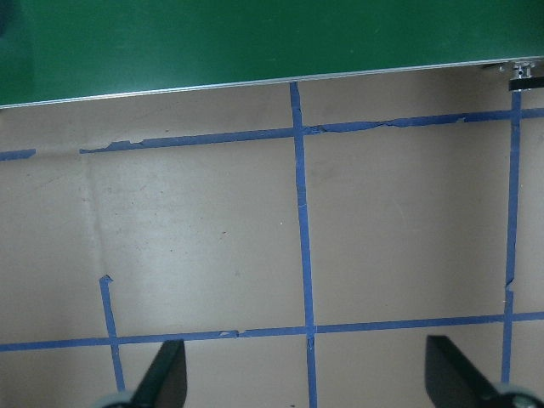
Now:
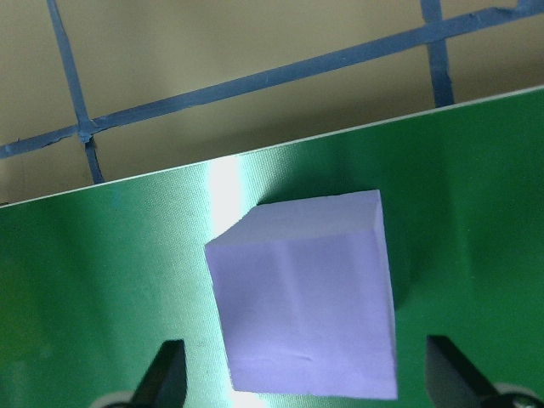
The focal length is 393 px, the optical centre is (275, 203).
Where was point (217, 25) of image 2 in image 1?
out of view
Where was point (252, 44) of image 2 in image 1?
out of view
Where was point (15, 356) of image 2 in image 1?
out of view
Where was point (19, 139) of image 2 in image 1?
out of view
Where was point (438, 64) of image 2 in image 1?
out of view
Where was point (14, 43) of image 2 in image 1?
out of view
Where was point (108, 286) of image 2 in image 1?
out of view
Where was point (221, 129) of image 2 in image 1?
out of view
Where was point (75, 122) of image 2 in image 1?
out of view
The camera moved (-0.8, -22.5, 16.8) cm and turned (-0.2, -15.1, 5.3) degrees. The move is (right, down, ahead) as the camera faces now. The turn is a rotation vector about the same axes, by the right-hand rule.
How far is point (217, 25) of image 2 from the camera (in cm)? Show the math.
Same point in image 1: out of view, so can't triangulate
Depth by eye ≈ 25.0 cm
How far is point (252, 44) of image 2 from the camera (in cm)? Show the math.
Same point in image 1: out of view, so can't triangulate
Depth by eye ≈ 24.7 cm
